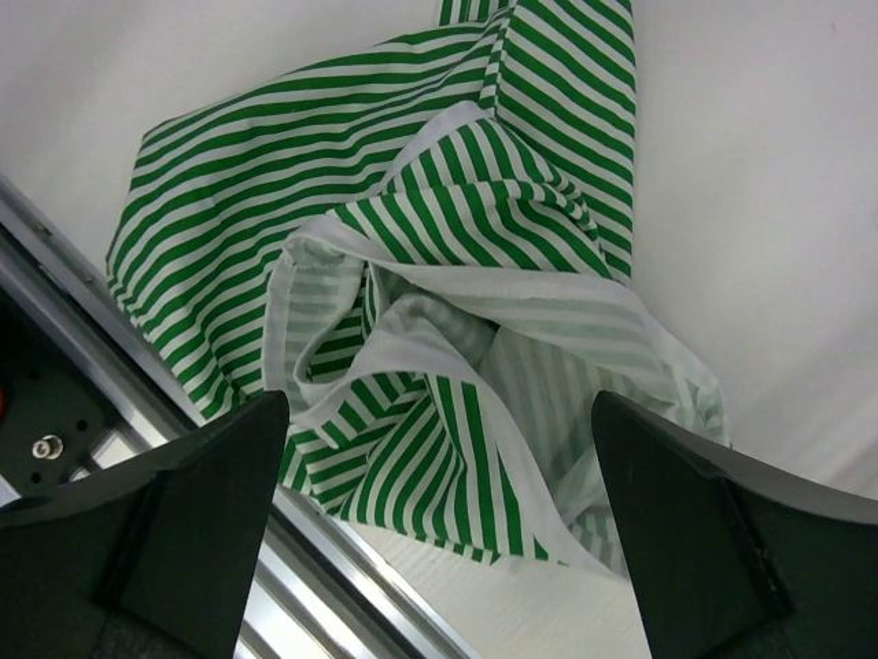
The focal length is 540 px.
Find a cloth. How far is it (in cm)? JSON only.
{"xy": [428, 188], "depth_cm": 20.5}
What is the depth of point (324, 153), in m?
0.258
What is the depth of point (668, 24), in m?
0.269
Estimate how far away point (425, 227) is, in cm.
20.6
